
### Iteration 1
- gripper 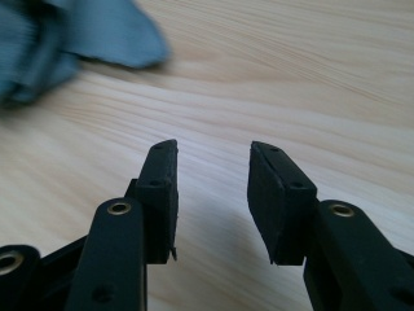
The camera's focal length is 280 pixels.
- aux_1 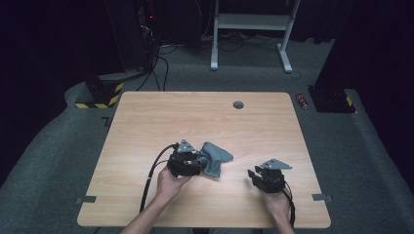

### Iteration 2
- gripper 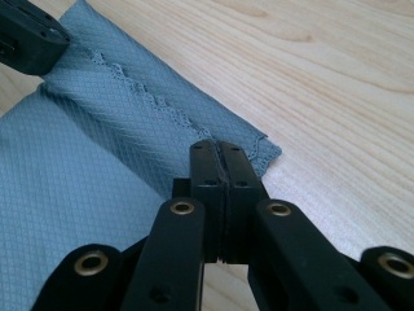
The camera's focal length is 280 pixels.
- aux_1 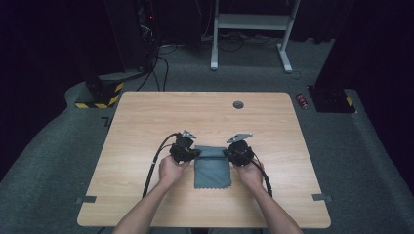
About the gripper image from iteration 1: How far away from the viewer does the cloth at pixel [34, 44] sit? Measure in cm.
Depth: 15.6 centimetres.
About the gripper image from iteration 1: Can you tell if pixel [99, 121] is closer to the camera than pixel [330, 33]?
yes
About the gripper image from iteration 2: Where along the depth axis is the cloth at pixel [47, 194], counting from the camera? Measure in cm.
I'd estimate 12.8 centimetres.
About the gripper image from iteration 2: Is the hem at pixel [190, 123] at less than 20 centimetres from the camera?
yes
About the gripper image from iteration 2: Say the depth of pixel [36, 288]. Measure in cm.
That's 11.3 centimetres.
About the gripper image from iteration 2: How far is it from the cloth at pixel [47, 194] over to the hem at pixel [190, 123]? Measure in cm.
approx 7.6 centimetres
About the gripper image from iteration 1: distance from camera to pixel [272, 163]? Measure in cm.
Maybe 8.2 centimetres.
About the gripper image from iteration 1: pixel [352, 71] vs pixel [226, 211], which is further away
Pixel [352, 71].
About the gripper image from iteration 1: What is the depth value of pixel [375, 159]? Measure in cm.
The camera is 13.8 centimetres from pixel [375, 159].
